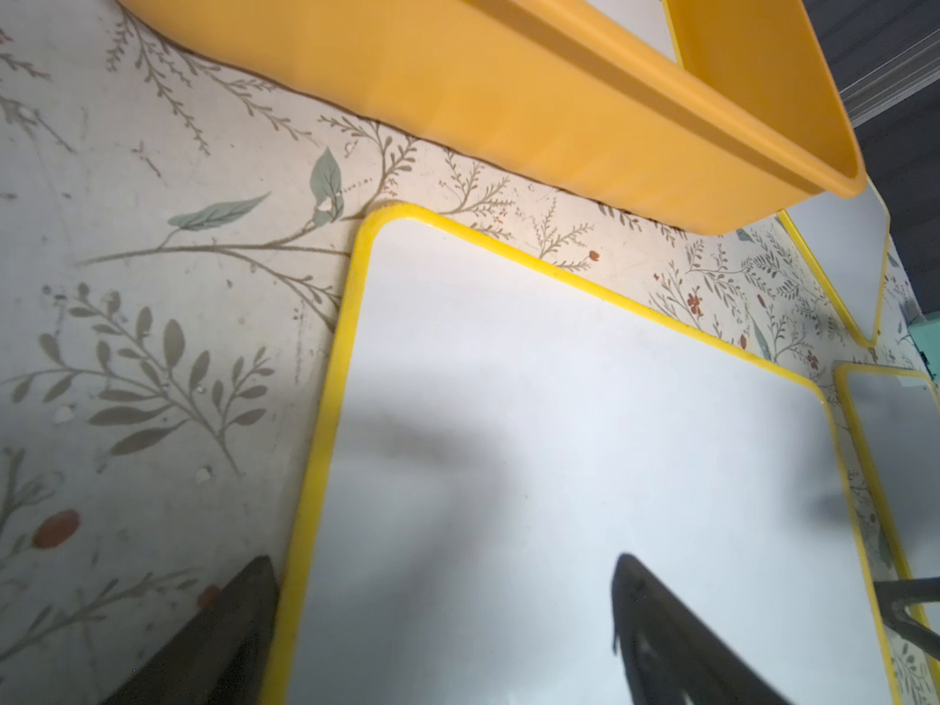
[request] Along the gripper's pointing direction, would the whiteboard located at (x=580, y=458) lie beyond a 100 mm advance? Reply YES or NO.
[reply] NO
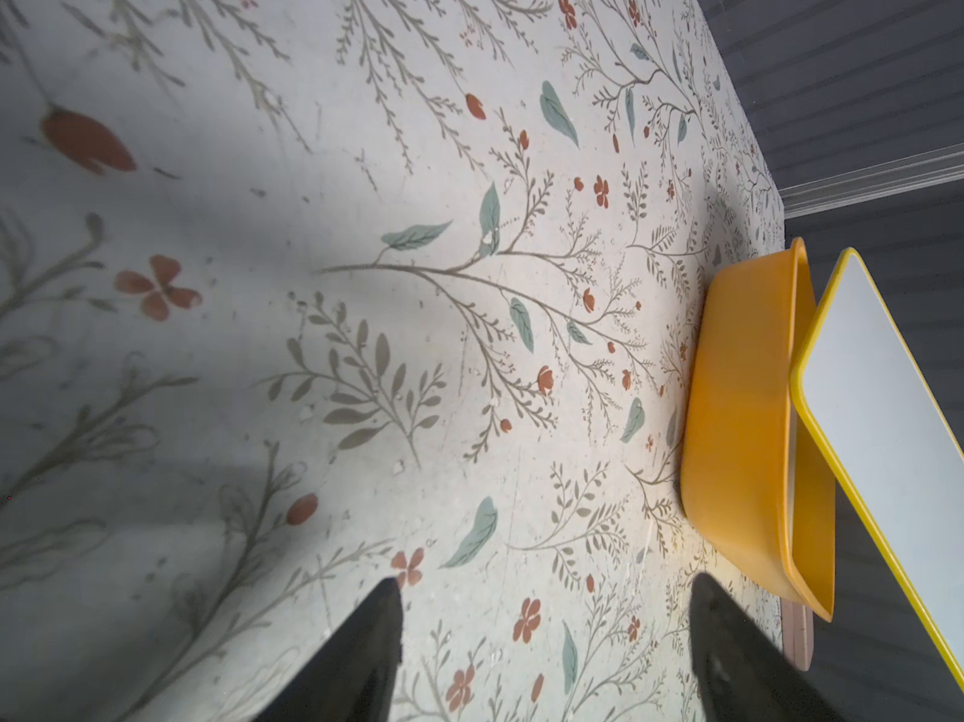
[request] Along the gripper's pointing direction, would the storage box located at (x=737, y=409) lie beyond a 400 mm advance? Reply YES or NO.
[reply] NO
